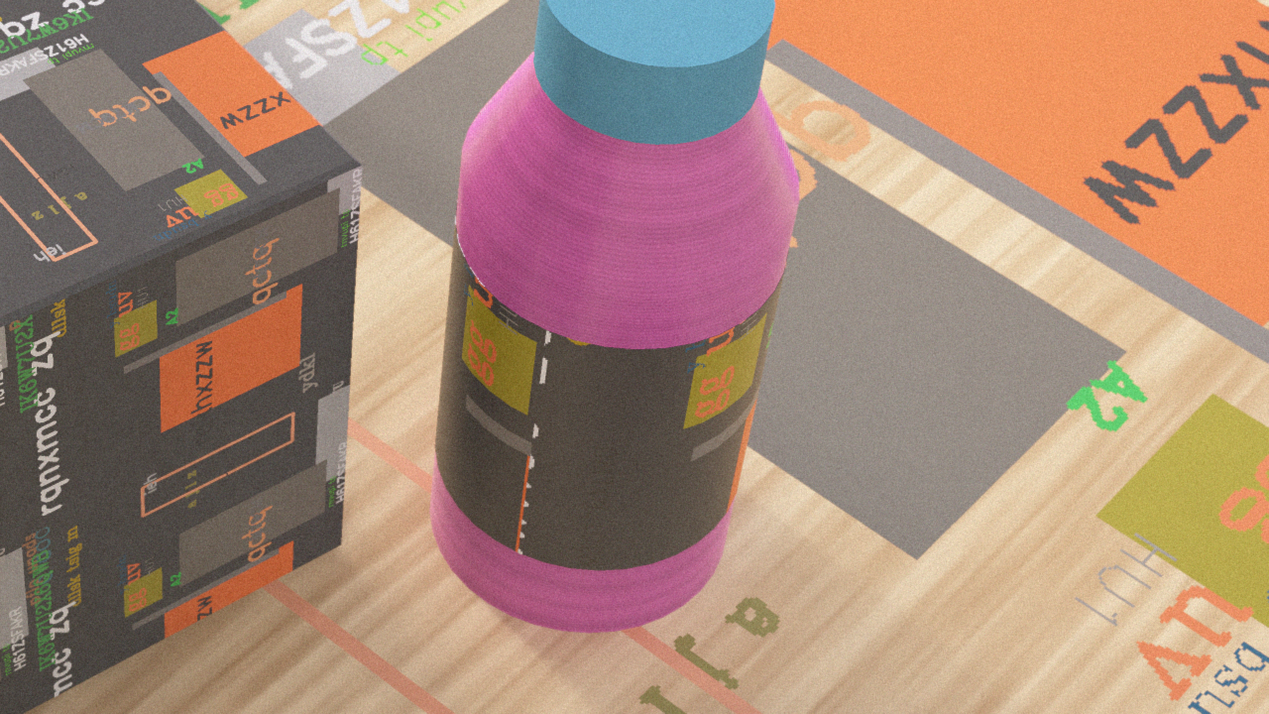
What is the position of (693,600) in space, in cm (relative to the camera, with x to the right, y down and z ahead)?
(0.9, 3.7, 41.6)

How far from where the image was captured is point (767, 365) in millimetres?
451

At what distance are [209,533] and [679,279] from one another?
81mm

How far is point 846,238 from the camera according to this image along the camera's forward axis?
0.474m

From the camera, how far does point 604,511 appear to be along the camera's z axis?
388mm

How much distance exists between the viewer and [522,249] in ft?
1.177

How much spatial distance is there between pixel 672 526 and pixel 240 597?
0.215ft

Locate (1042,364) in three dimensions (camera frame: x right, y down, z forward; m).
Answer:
(0.068, 0.001, 0.459)

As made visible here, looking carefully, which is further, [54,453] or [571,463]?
[571,463]

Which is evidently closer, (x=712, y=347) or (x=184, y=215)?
(x=184, y=215)

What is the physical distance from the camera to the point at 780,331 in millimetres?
457

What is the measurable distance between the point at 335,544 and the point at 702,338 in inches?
3.06

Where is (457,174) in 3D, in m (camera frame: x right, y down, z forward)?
(-0.031, -0.032, 0.474)

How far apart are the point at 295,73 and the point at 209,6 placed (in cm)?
2.4

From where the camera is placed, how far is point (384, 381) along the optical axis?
0.439 m

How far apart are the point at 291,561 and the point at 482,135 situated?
79mm

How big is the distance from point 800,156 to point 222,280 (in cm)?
15.9

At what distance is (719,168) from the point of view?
354mm

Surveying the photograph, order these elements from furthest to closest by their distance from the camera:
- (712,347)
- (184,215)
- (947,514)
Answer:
(947,514), (712,347), (184,215)

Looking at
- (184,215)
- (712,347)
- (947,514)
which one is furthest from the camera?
(947,514)

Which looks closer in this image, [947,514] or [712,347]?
[712,347]

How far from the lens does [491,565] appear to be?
0.404 metres

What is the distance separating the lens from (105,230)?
34.3 cm
